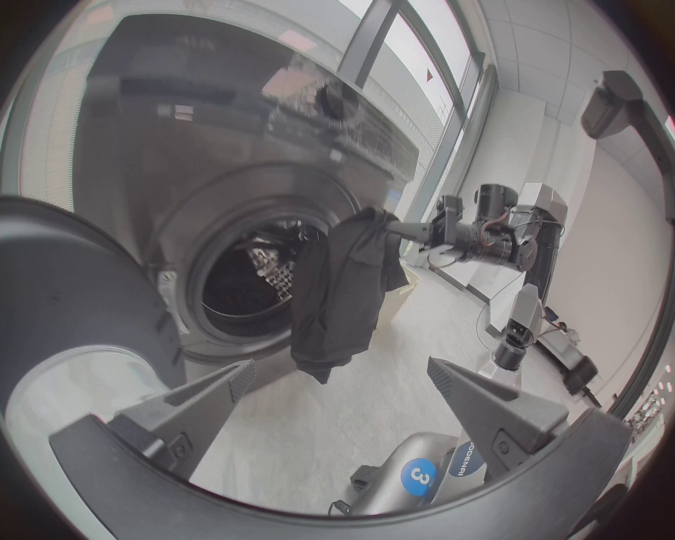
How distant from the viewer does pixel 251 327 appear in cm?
41.3

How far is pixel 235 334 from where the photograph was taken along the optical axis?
1.141 feet

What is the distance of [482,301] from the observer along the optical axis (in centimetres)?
209.3

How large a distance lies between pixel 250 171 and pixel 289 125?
0.239 ft

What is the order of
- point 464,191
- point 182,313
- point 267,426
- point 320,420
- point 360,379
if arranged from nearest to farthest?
point 182,313
point 267,426
point 320,420
point 360,379
point 464,191

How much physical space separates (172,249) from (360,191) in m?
0.320

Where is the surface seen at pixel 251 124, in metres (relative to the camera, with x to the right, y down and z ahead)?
(-0.094, -0.160, 0.156)

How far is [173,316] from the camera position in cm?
21.8

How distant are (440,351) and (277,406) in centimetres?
103.2

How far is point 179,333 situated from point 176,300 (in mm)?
74

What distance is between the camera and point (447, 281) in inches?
89.39

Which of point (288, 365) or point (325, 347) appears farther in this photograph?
point (288, 365)

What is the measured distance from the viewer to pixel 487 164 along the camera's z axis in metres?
1.541

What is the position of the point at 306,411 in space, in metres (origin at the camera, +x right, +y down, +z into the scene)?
(-0.106, 0.497, 0.538)

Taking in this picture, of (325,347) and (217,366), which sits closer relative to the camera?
(325,347)

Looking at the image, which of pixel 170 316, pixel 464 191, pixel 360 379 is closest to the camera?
pixel 170 316

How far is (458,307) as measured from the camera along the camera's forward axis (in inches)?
68.54

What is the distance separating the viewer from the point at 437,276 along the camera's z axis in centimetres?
235.0

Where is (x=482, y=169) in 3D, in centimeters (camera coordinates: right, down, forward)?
(169.0, -116.3, 160.1)

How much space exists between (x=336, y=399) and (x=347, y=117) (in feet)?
2.697

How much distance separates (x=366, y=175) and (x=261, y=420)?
2.430ft

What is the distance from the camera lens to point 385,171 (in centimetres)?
33.7

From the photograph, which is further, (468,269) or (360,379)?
(468,269)
